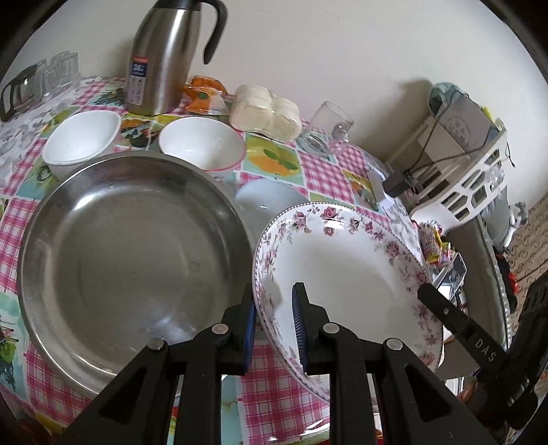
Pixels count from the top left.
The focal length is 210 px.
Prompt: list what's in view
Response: A big metal basin, a floral-rimmed plate, bowls, a steel thermos jug, glass mugs, a white dish rack and a patterned tablecloth.

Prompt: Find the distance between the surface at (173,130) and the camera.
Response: 22.7 centimetres.

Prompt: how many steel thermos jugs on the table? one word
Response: One

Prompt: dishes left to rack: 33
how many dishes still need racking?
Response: 33 dishes

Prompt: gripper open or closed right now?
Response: It looks closed on the rim of the floral plate.

